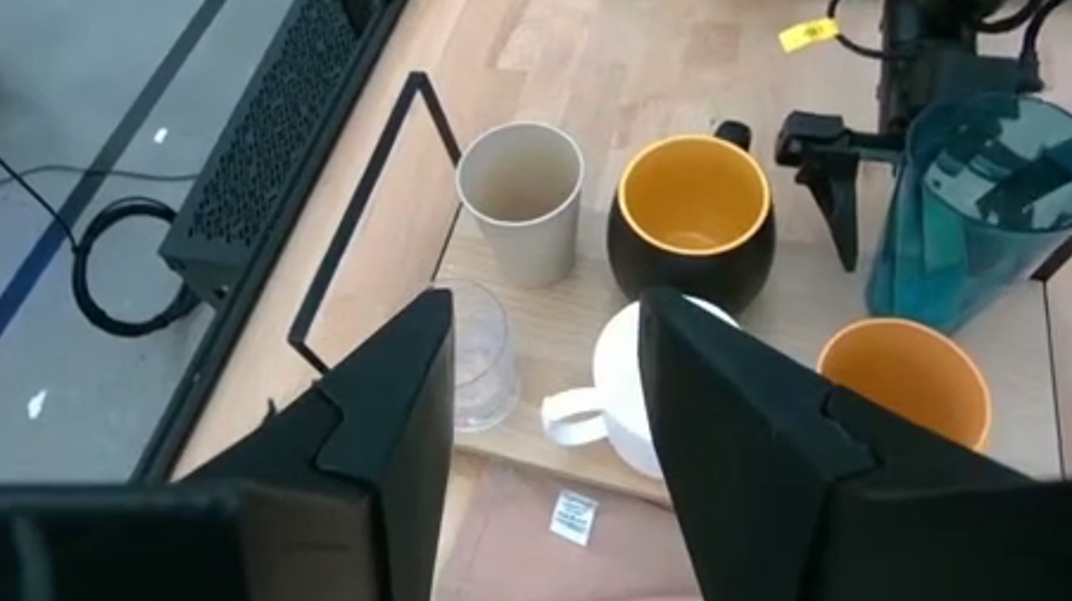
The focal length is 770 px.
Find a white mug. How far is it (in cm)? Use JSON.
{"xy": [524, 160], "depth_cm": 52.3}
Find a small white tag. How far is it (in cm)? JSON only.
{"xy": [576, 507], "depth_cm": 51.1}
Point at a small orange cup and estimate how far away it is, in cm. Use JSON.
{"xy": [887, 357], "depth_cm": 41.2}
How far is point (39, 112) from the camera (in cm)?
207.5
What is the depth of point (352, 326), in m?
0.624
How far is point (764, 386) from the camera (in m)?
0.075
